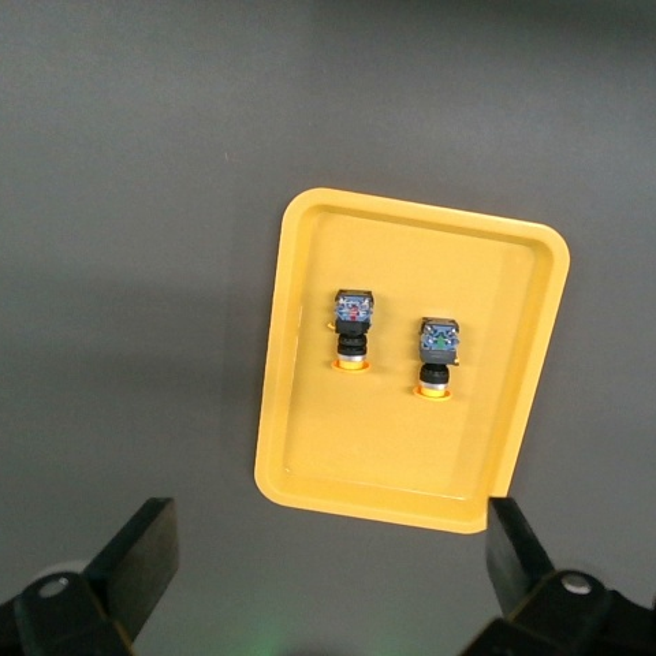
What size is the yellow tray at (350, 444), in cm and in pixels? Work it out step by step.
Real size ≈ 26.1 cm
Edge pixels: (269, 341), (536, 384)
Size in pixels = sqrt((536 - 269)^2 + (384 - 341)^2) = 270 px
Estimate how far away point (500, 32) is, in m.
0.451
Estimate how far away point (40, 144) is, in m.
0.496
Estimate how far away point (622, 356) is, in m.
0.528
